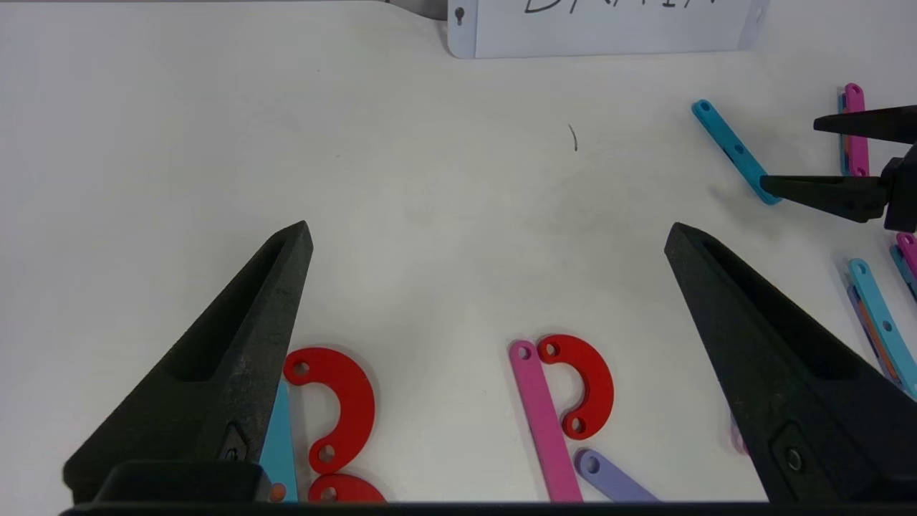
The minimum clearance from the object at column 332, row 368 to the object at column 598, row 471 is 128 mm.
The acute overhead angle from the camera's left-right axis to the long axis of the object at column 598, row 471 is 35 degrees.
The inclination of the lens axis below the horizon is 65 degrees.
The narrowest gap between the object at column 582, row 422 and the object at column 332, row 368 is 113 mm.
